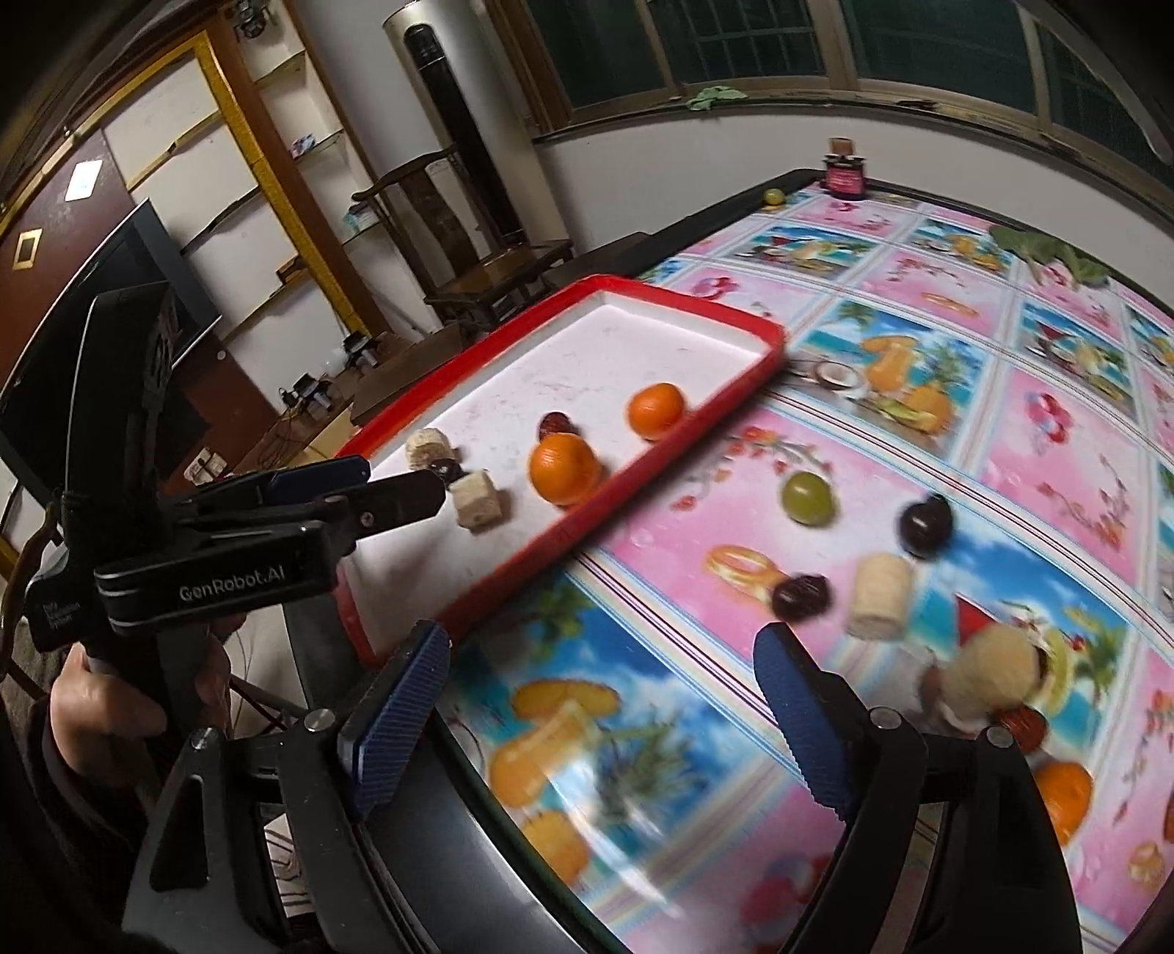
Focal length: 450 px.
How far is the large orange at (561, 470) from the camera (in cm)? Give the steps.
Physical size ≈ 3.5 cm
Edges: (538, 493), (587, 445)
Apparent size = √((587 − 538)² + (493 − 445)²) = 69 px
Depth = focal length × physical size ÷ apparent size = 450 × 3.5 ÷ 69 = 22.8 cm
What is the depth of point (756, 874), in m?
0.113
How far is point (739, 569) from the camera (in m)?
0.195
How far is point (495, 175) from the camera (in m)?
1.437
